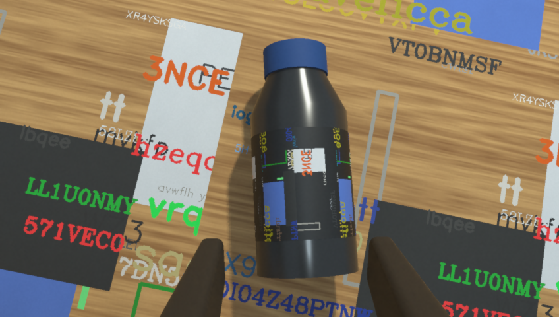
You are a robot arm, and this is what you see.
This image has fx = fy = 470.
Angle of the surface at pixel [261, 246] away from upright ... 25 deg
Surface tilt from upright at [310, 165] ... 88 deg
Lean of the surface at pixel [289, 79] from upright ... 60 deg
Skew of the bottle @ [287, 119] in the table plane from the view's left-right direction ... 87 deg
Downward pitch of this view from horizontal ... 81 deg
